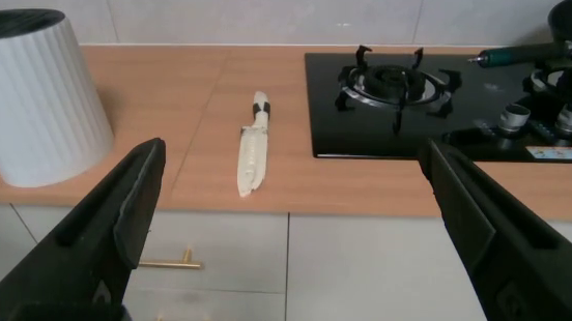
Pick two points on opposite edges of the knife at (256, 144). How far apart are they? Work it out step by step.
True size ≈ 4.0 cm
Endpoints: (241, 143), (267, 145)
Size in the image = √((267 − 241)² + (145 − 143)²) = 26 px
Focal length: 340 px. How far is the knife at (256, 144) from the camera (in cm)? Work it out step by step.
Depth = focal length × true size / size in the image = 340 × 4.0 / 26 = 52.3 cm
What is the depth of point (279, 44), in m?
0.95
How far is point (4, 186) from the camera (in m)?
0.47
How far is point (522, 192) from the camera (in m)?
0.46
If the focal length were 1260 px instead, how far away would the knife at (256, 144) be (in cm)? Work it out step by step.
Depth = focal length × true size / size in the image = 1260 × 4.0 / 26 = 193.8 cm
